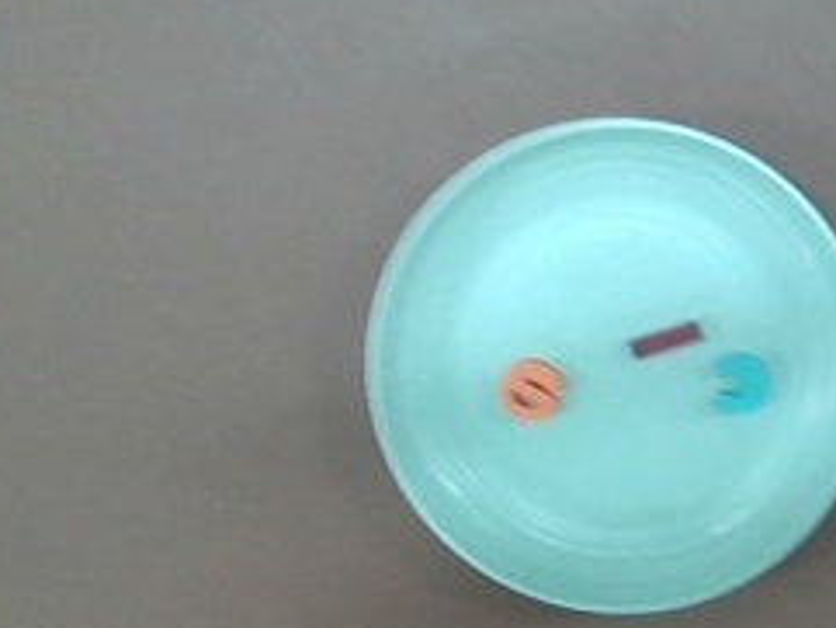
- How wide does the green plate at pixel [622, 251] measure? Measure in centimeters. Just the number.
= 19.9
- How far away from the viewer does the green plate at pixel [622, 251] sit? Measure in centimeters. Just the number.
= 53.5
